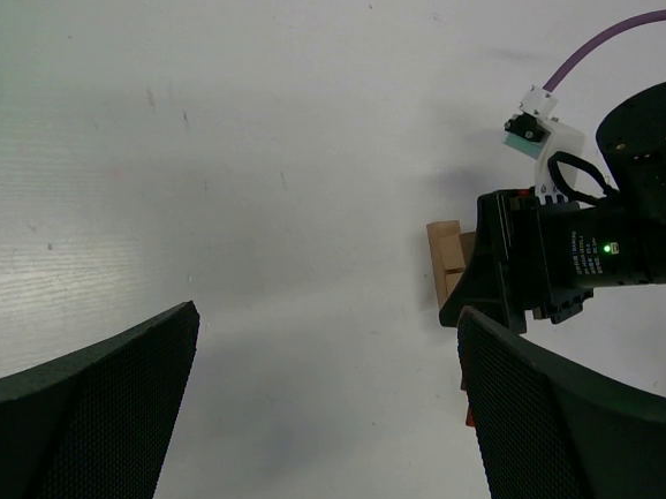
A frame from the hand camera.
[INFO] more remote of the spot at [565, 30] and the spot at [501, 391]: the spot at [565, 30]
[INFO] the spot at [471, 39] camera distance: 50.4 centimetres
[INFO] camera depth of the spot at [328, 163]: 40.1 centimetres
[INFO] camera-to-spot at [129, 153] distance: 33.1 centimetres
[INFO] line length the spot at [565, 30] to the spot at [328, 163]: 41.6 centimetres
[INFO] the spot at [499, 211] depth: 30.9 centimetres
[INFO] the spot at [444, 82] depth (from camera): 47.6 centimetres
